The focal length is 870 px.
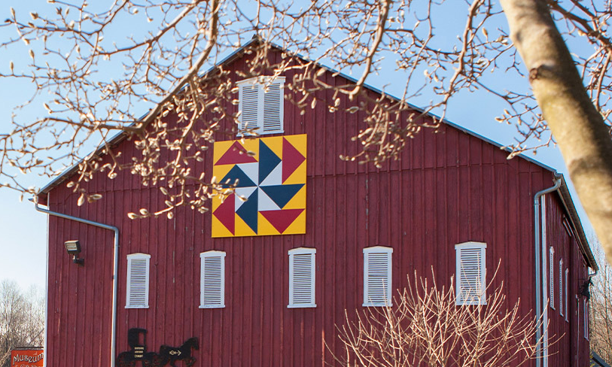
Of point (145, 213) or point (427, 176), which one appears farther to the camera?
point (427, 176)

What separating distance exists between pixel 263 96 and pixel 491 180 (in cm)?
535

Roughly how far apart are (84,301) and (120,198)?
257cm

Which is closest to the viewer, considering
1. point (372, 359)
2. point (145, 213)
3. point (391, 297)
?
point (145, 213)

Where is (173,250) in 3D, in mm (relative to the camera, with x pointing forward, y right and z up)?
(19449, -2985, -1499)

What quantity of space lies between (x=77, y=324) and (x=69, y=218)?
2503 mm

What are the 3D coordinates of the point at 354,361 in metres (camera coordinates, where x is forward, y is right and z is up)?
(17.62, 0.98, -3.62)

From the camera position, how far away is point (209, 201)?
19.7 meters

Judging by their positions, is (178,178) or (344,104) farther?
(344,104)

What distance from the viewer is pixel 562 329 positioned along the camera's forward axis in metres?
20.7

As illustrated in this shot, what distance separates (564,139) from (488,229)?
47.6 feet

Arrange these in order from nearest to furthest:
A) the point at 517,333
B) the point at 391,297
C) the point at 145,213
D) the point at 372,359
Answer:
the point at 145,213 → the point at 372,359 → the point at 517,333 → the point at 391,297

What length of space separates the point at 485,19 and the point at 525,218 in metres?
10.6

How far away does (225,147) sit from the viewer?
19.2m

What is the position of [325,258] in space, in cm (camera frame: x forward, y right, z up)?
(1827, 41, -157)

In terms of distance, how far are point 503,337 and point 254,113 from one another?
10703 millimetres

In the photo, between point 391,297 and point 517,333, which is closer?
point 517,333

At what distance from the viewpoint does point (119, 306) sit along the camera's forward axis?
19682 millimetres

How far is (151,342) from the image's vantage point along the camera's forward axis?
19359 millimetres

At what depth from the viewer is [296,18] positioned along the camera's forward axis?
7.19m

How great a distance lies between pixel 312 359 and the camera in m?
18.1

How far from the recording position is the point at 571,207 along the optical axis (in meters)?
21.5

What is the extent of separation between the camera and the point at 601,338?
5035 centimetres
